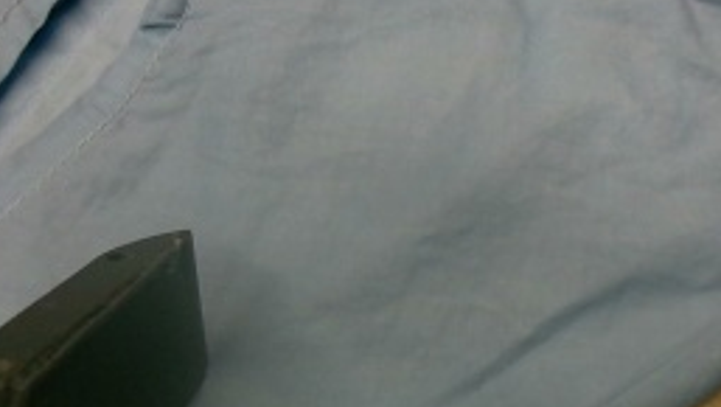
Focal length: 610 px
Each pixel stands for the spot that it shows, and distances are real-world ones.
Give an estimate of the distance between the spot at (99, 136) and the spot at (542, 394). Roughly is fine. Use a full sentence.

Taking depth into account, the spot at (99, 136) and the spot at (542, 394) are 8 centimeters apart.

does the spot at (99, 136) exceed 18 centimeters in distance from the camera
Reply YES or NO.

NO

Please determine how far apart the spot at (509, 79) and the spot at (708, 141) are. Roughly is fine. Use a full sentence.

The spot at (509, 79) and the spot at (708, 141) are 3 centimeters apart.

